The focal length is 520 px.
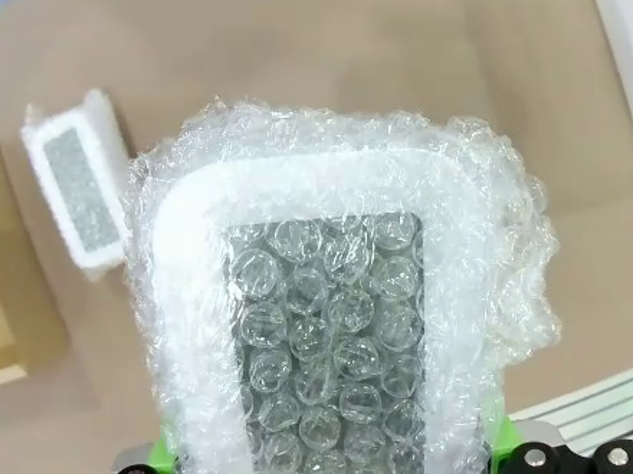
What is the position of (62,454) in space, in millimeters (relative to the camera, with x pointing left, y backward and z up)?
(326, -574, -277)

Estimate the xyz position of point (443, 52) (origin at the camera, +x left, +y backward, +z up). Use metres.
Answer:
(-0.112, -0.432, 0.163)

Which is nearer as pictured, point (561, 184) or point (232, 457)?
point (232, 457)

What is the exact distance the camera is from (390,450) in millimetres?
109

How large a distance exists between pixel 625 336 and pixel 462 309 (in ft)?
1.560

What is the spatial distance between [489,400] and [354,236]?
48mm

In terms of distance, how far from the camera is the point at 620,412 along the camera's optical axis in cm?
62.7

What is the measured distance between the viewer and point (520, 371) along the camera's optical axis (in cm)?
48.8

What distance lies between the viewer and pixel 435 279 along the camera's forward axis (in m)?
0.100

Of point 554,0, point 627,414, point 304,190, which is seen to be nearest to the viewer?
point 304,190

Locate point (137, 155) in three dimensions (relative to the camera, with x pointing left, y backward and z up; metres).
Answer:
(0.173, -0.483, 0.079)

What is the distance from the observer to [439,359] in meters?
0.103

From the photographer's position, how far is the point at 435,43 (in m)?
0.432

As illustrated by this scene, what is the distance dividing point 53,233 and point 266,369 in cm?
48.7

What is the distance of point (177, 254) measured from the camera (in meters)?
0.101

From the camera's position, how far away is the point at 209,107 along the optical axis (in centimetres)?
46.5

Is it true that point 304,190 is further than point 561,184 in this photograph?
No

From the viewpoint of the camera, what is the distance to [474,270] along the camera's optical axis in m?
0.099

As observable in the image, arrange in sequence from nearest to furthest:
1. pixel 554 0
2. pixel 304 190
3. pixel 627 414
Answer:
pixel 304 190 → pixel 554 0 → pixel 627 414

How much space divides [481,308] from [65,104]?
0.497 meters

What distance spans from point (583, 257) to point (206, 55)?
0.403 metres

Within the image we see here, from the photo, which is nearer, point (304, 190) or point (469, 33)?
point (304, 190)

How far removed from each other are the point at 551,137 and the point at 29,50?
528 millimetres
